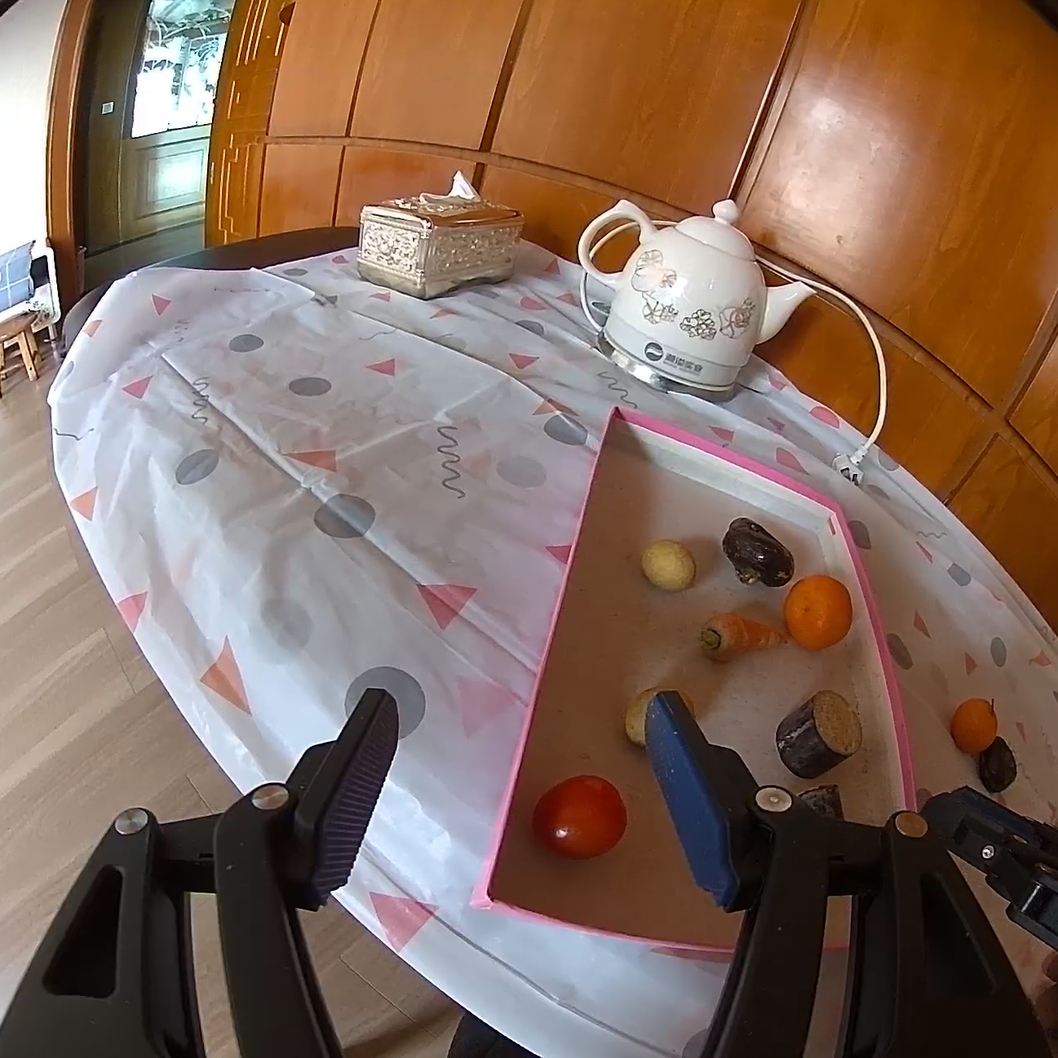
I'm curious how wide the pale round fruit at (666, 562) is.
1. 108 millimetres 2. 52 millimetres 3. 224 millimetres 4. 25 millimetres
4
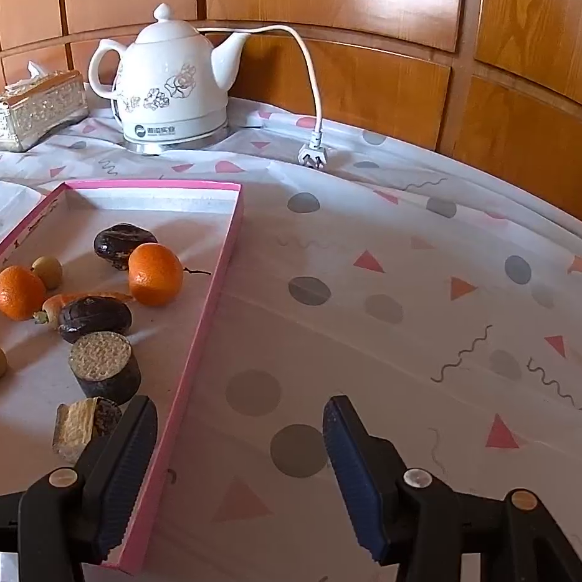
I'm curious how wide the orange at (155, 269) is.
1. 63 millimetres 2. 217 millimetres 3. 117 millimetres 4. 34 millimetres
4
